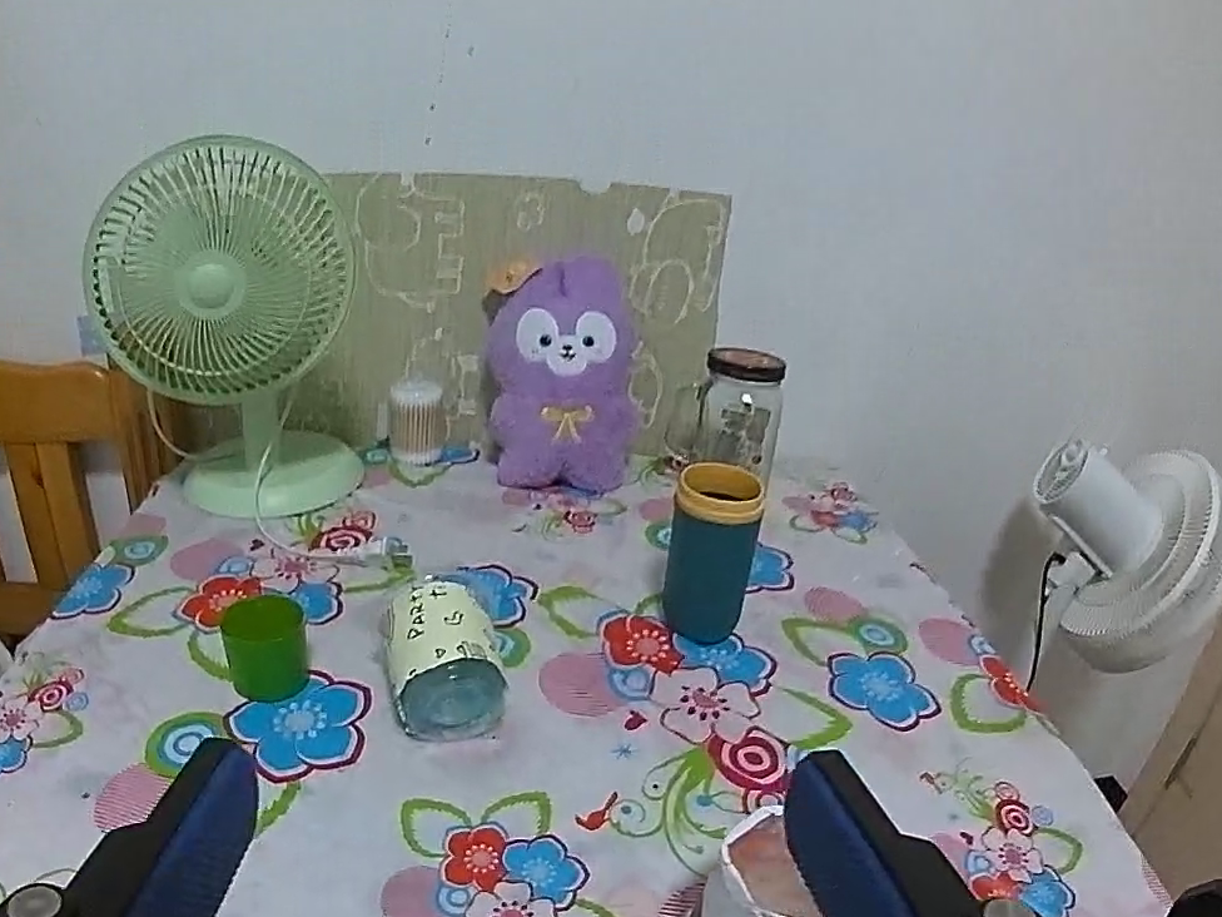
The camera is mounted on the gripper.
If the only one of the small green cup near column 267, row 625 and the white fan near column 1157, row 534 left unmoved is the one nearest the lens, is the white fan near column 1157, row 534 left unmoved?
no
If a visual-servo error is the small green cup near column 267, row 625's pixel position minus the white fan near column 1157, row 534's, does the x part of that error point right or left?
left
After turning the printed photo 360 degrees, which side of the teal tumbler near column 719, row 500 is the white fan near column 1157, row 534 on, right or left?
right
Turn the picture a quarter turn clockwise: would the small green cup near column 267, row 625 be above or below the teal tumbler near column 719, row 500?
above
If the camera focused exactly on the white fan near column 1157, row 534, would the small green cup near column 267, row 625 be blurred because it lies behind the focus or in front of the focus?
in front of the focus
